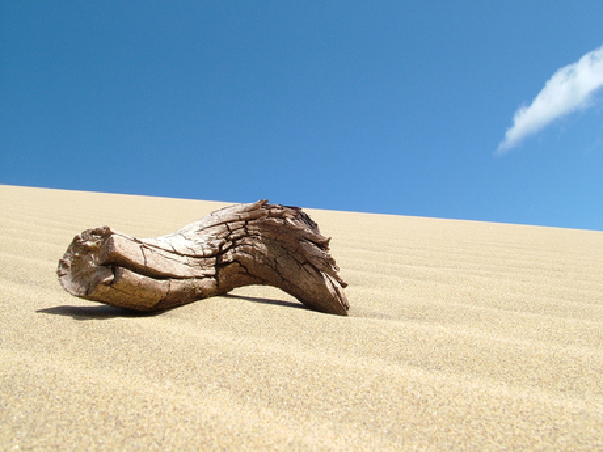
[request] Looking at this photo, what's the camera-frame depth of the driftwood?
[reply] 0.634 meters
